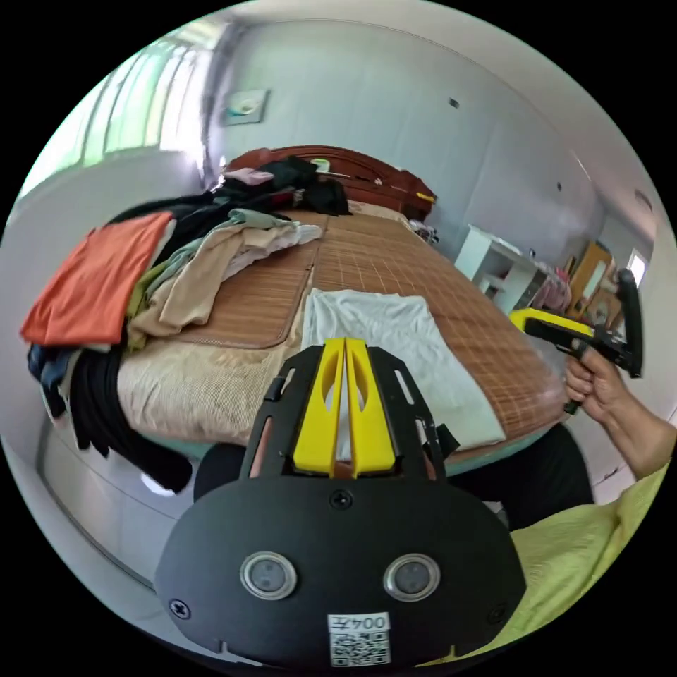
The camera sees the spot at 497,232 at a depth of 246.6 centimeters.
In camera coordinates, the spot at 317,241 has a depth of 98.5 centimeters.
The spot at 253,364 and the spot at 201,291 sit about 32.0 centimeters from each other.
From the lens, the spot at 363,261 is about 87.7 centimeters away.
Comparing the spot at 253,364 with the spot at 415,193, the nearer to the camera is the spot at 253,364.
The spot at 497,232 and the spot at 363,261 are 340.7 centimeters apart.
